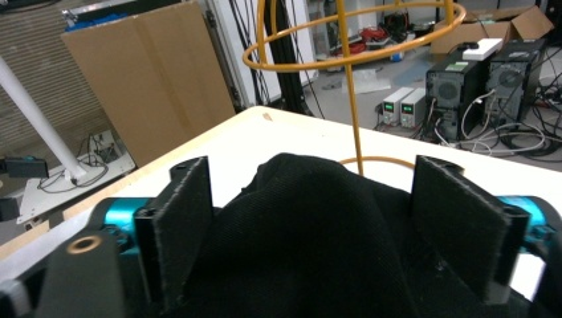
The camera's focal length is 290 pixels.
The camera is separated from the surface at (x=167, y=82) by 175 cm.
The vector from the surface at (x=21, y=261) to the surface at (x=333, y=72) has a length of 271 cm.
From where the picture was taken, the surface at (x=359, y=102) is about 206 cm away.
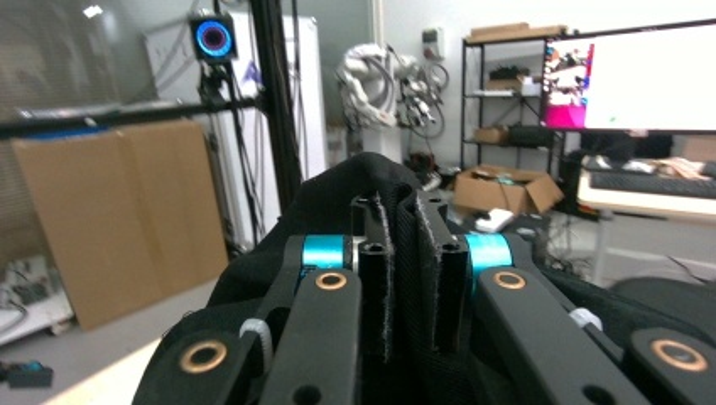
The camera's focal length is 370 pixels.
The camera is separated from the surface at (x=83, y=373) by 149 cm.
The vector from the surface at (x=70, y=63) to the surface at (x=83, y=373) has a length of 179 cm.
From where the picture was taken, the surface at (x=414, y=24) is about 320 cm away.
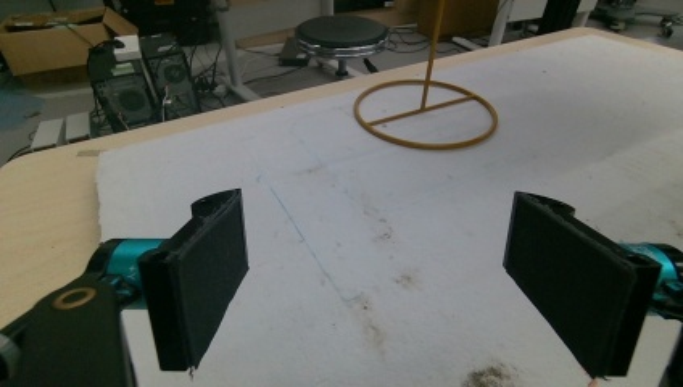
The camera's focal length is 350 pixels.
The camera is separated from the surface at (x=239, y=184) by 31 cm.
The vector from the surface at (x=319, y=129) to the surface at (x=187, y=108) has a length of 139 cm.
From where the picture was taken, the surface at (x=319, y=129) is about 37 cm away.
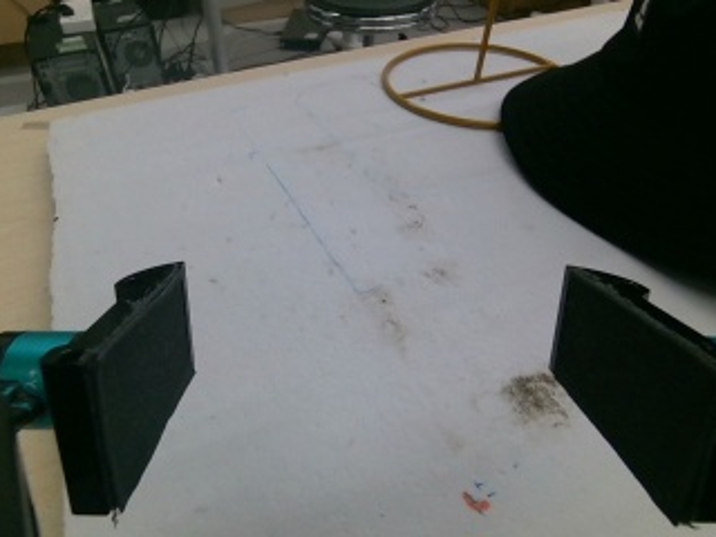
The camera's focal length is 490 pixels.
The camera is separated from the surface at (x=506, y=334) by 23 cm.
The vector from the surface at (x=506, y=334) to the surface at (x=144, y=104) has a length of 33 cm.
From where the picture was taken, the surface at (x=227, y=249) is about 26 cm away.
